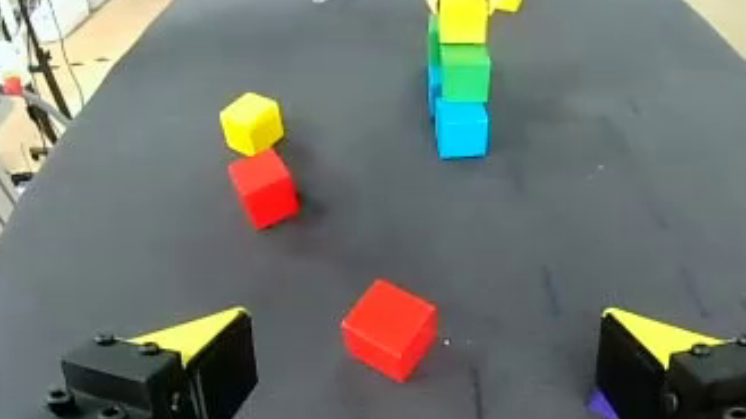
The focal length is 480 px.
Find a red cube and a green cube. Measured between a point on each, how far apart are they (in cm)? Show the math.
Red cube: pixel (264, 186), depth: about 25.1 cm
Green cube: pixel (465, 64), depth: about 29.4 cm
Gap across the image: about 13.4 cm
Depth gap = 29.4 - 25.1 = 4.3 cm
Straight-line distance = sqrt(gap across the image^2 + depth gap^2) = sqrt(13.4^2 + 4.3^2) = 14.1 cm
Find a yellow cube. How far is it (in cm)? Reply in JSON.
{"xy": [255, 118], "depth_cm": 29.9}
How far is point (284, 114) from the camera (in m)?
0.353
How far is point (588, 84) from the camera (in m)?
0.387
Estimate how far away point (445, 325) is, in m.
0.223
